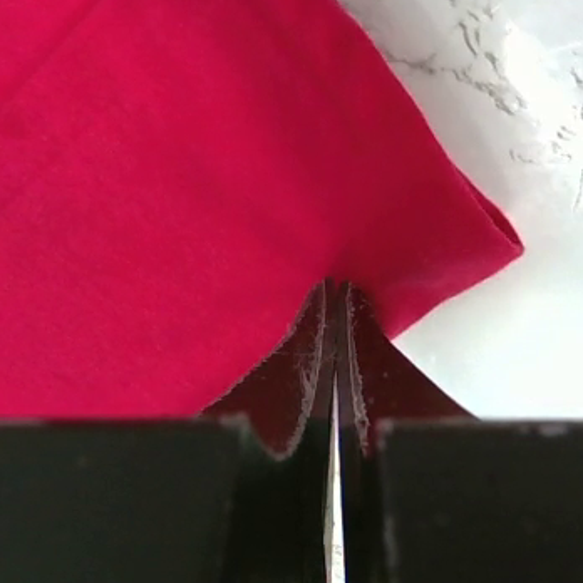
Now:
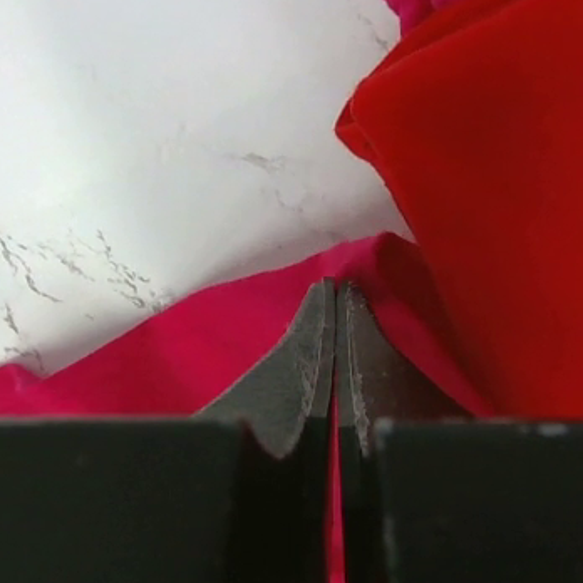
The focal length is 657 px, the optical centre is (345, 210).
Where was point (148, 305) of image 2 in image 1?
out of view
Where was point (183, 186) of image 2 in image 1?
out of view
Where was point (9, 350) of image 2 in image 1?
out of view
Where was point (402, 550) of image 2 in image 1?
on the gripper
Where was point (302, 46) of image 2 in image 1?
out of view
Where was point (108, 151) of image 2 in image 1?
out of view
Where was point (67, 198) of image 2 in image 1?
out of view
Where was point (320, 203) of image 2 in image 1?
out of view
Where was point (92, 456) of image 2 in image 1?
on the gripper
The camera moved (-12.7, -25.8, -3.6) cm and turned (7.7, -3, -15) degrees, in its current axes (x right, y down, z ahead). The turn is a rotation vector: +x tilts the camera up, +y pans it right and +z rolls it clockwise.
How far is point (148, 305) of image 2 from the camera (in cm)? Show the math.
In image 1: out of view, so can't triangulate
Depth by eye ~ 20.9 cm
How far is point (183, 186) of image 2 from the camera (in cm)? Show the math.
In image 1: out of view, so can't triangulate
Depth by eye ~ 20.2 cm
